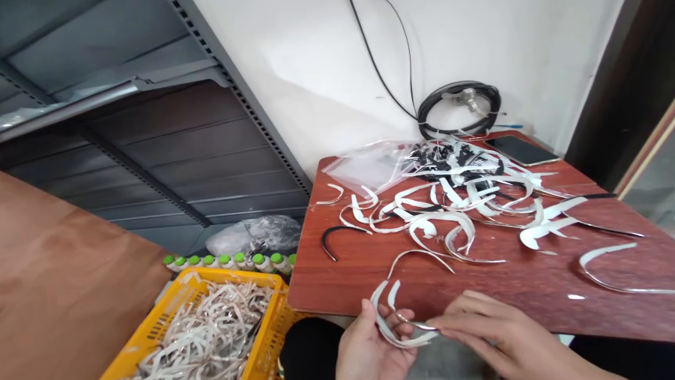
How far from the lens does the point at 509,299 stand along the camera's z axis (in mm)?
414

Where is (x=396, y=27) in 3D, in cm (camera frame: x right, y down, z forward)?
(13.1, -47.6, 47.7)

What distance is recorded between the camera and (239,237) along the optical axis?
1130 mm

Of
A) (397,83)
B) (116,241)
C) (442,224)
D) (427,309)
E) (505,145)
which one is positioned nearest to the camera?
(427,309)

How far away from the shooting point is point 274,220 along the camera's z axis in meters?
1.16

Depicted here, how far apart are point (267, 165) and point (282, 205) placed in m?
0.34

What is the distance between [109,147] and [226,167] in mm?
508

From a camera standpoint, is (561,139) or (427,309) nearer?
(427,309)

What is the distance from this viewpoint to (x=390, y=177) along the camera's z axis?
67.5 centimetres

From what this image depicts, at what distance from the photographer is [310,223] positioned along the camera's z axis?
2.008ft

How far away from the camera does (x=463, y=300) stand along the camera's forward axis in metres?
0.33

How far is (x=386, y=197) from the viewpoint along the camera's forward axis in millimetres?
613

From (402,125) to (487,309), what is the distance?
0.60m

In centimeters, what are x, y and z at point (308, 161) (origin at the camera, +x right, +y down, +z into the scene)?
(-11.6, -14.5, 90.4)

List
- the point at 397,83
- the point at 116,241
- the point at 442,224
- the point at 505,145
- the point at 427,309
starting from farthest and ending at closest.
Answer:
the point at 116,241 → the point at 505,145 → the point at 397,83 → the point at 442,224 → the point at 427,309

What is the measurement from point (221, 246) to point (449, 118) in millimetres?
1093

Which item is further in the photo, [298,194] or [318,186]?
[298,194]

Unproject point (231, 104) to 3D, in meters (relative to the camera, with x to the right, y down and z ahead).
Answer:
(-0.315, -0.334, 0.621)

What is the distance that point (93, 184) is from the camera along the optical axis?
124.1 centimetres

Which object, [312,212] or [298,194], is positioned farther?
[298,194]

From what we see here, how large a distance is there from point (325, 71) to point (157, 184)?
39.73 inches

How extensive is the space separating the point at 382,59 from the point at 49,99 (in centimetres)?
109.6

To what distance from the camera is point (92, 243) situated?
0.81 meters
